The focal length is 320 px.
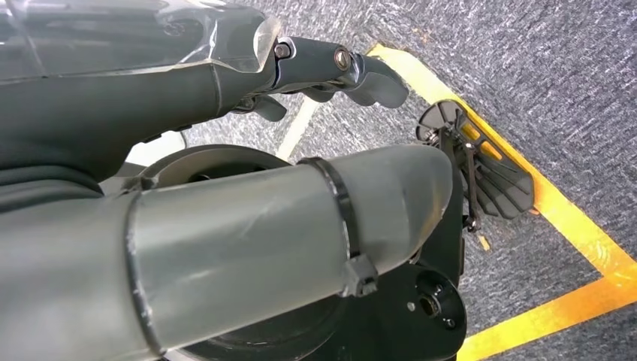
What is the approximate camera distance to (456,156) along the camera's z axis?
512 mm

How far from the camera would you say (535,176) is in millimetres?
489
